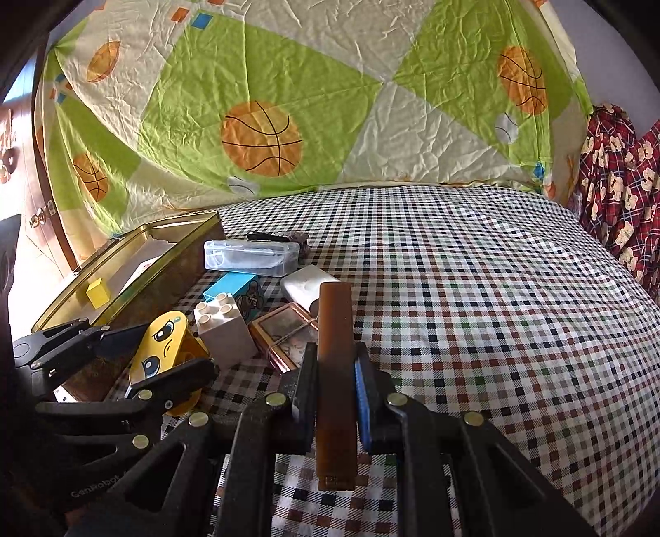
| depth to the spot at pixel (379, 209) (centimeters) | 37 |
| depth reading for the spot at pixel (146, 233) (centimeters) | 35 |
| real distance the spot at pixel (260, 348) to the spot at pixel (152, 261) (centimeters) | 22 |
| measured depth of the spot at pixel (152, 261) (centimeters) | 26 |
| the spot at pixel (206, 253) vs the spot at pixel (520, 308) depth delta (centimeters) | 3 |
